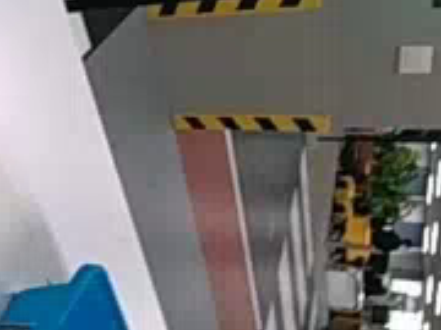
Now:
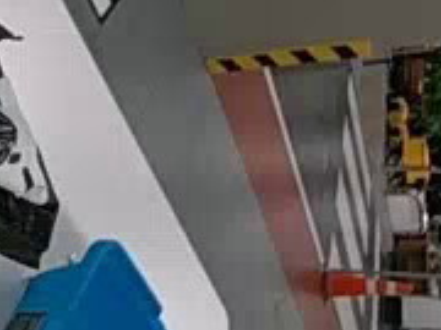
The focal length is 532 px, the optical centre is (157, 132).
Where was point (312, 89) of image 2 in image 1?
[267, 157]
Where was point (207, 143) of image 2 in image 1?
[163, 195]
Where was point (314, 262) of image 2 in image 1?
[252, 329]
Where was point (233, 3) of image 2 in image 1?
[206, 65]
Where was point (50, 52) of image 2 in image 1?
[59, 85]
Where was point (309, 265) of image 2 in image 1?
out of view
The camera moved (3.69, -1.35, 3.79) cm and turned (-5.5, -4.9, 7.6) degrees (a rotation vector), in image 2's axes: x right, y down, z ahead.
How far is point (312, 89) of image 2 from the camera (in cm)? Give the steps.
Same point in image 1: (267, 157)
Lens distortion: small
Without the rotation = (267, 157) rotated by (5.5, 4.9, -7.6) degrees = (315, 88)
Shift in x = 315 − 312 = 3 px, too small to triangulate
Depth by eye ≈ 479.3 cm
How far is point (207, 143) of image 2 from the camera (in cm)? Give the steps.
Same point in image 1: (163, 195)
Lens distortion: small
Without the rotation = (163, 195) rotated by (5.5, 4.9, -7.6) degrees = (213, 140)
Shift in x = 213 − 207 = 6 px, too small to triangulate
Depth by eye ≈ 270.1 cm
